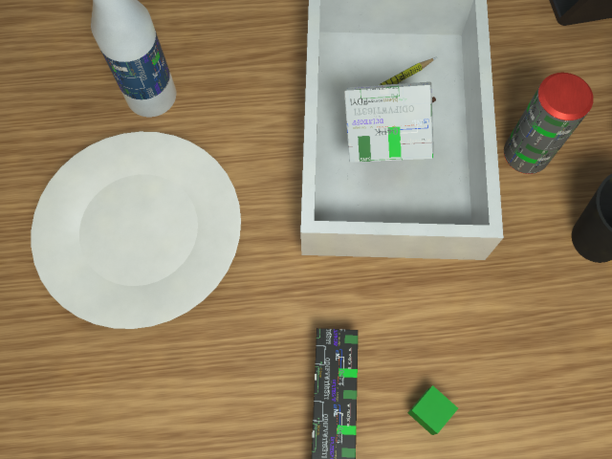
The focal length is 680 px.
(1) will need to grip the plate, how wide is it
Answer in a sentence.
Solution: The true width of the plate is 8.9in.
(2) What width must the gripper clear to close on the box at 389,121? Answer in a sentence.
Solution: The real-world width of the box at 389,121 is close to 3.3in.
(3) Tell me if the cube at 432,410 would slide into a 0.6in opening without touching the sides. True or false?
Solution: False.
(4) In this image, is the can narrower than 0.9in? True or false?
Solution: False.
